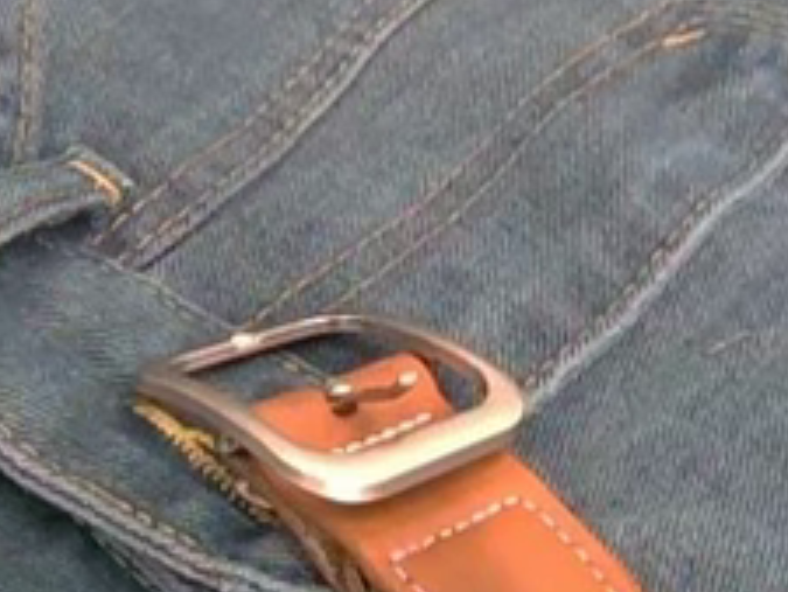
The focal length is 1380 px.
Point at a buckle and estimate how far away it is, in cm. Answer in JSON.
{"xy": [348, 478], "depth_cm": 16.8}
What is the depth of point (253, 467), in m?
0.175
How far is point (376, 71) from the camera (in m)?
0.255
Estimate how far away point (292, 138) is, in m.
0.242
